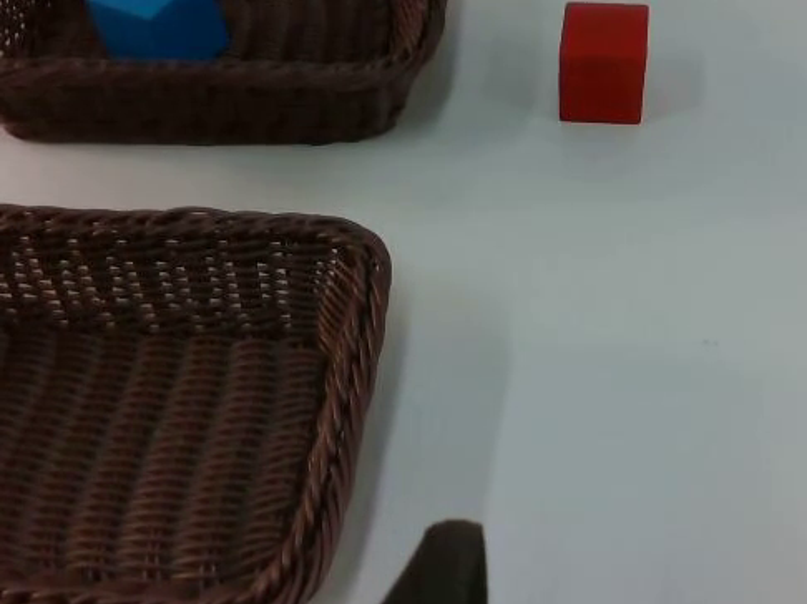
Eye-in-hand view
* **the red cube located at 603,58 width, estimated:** 1.9 inches
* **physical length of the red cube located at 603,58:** 2.7 inches
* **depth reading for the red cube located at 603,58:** 22.1 inches
